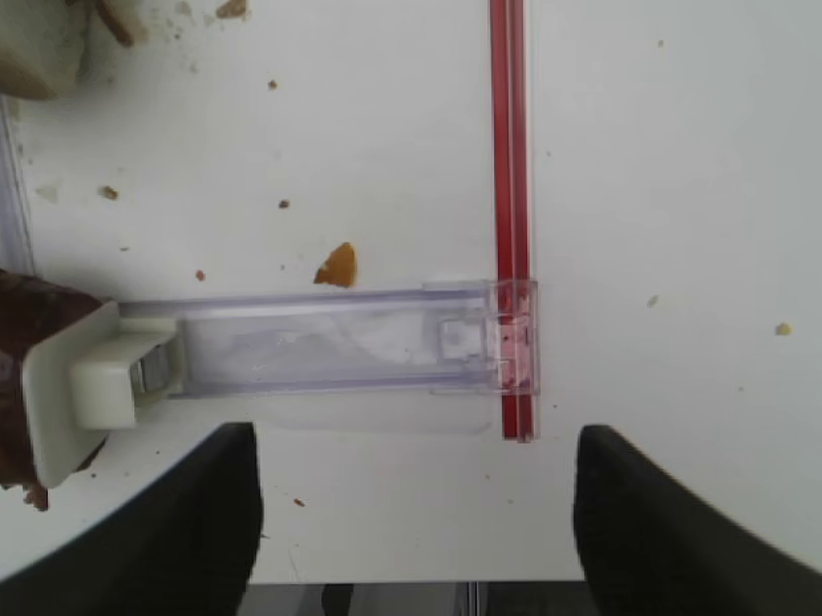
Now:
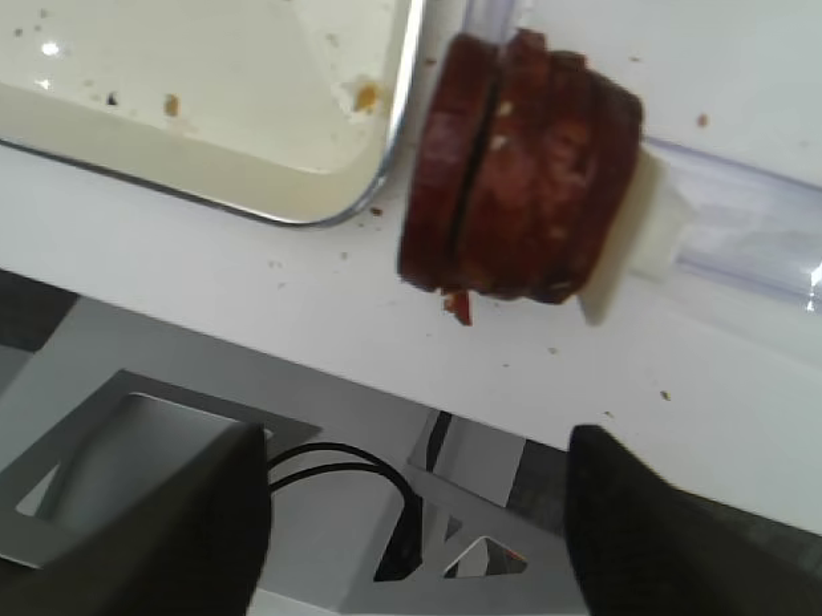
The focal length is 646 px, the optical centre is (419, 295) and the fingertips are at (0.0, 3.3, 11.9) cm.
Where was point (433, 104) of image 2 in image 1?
out of view
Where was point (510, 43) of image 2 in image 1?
out of view
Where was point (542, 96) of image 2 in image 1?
out of view
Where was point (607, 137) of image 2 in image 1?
[22, 336]
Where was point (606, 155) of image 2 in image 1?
[10, 352]
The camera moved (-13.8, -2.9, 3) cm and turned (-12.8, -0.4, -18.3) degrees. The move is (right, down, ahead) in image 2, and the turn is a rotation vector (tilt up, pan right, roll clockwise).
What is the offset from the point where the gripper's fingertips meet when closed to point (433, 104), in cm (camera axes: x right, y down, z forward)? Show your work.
Match in image 1: out of view, so can't triangulate
Estimated depth ≈ 13.1 cm
Right of the camera = (x − centre x) × depth ÷ focal length = (433 − 419) × 13.1 ÷ 646 = 0.3 cm
Down from the camera = (y − centre y) × depth ÷ focal length = (104 − 295) × 13.1 ÷ 646 = -3.9 cm
From the fingertips = (right, down, depth) − fingertips = (0.3, -3.9, 13.1) − (0.0, 3.3, 11.9) = (0.3, -7.2, 1.2) cm
Between the fingers? no
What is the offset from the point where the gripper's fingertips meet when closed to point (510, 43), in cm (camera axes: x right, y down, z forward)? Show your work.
Match in image 1: out of view, so can't triangulate
Estimated depth ≈ 13.9 cm
Right of the camera = (x − centre x) × depth ÷ focal length = (510 − 419) × 13.9 ÷ 646 = 2.0 cm
Down from the camera = (y − centre y) × depth ÷ focal length = (43 − 295) × 13.9 ÷ 646 = -5.4 cm
From the fingertips = (right, down, depth) − fingertips = (2.0, -5.4, 13.9) − (0.0, 3.3, 11.9) = (2.0, -8.7, 2.0) cm
Between the fingers? no
